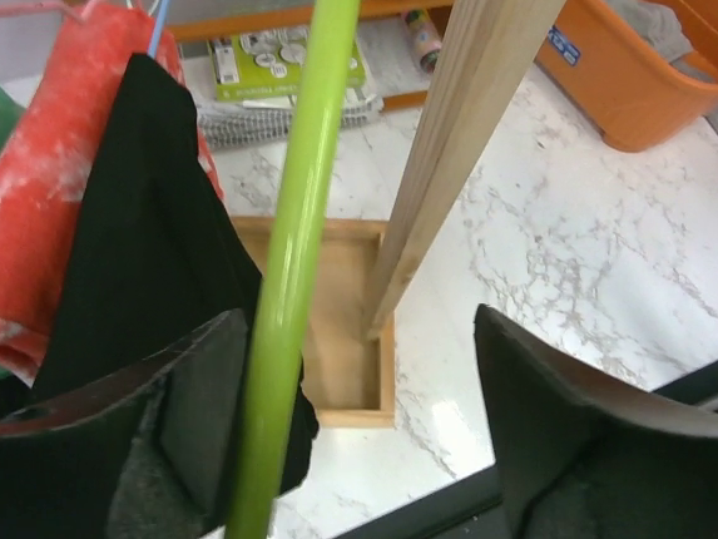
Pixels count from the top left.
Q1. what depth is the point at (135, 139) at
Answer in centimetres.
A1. About 25.7 cm

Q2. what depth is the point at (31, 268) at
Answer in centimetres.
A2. About 23.4 cm

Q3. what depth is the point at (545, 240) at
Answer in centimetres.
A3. About 65.6 cm

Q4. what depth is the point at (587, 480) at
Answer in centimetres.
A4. About 7.5 cm

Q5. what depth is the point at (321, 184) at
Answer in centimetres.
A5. About 12.0 cm

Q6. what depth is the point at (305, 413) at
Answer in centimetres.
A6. About 45.4 cm

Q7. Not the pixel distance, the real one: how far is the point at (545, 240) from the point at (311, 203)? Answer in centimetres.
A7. About 59.9 cm

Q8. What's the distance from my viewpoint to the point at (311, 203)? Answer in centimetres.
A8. About 11.9 cm

